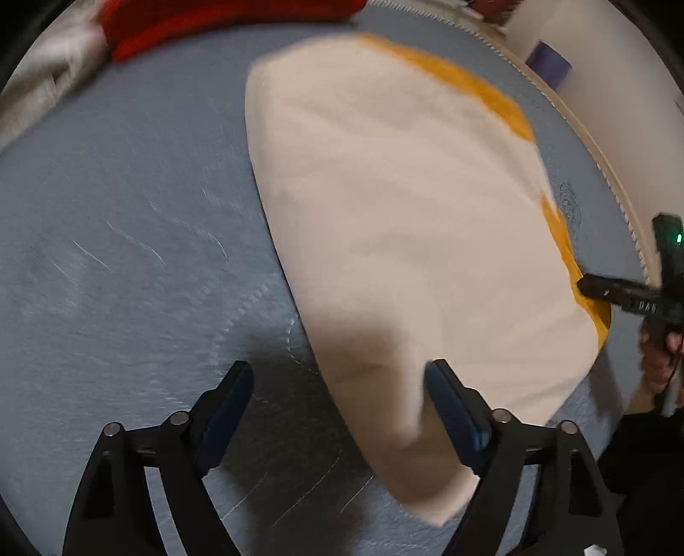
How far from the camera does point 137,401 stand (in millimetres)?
117

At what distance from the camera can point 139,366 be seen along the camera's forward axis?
12.3 cm

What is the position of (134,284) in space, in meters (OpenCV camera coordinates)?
(-0.133, -0.002, 0.133)

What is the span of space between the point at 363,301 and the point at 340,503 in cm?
13.1

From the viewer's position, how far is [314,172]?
146 millimetres

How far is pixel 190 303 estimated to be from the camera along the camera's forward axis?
0.458 ft

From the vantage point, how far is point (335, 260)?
14.2 cm

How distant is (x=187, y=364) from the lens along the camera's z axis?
5.16 inches

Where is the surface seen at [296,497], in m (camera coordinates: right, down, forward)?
(-0.027, 0.128, 0.122)

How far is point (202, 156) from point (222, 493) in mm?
233

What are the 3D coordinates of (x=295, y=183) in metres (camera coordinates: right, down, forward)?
(-0.026, -0.062, 0.145)

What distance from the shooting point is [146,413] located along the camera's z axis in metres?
0.116

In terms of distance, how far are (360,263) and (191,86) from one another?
263 mm

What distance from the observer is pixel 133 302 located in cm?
13.0

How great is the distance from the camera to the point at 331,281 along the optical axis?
143 millimetres
